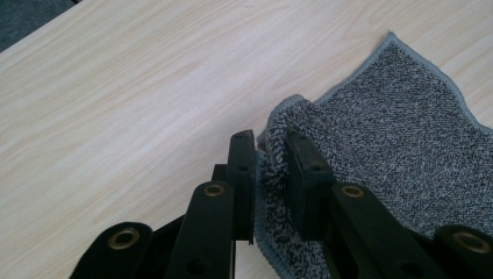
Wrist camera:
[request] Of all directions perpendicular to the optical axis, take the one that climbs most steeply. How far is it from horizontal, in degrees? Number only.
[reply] 9
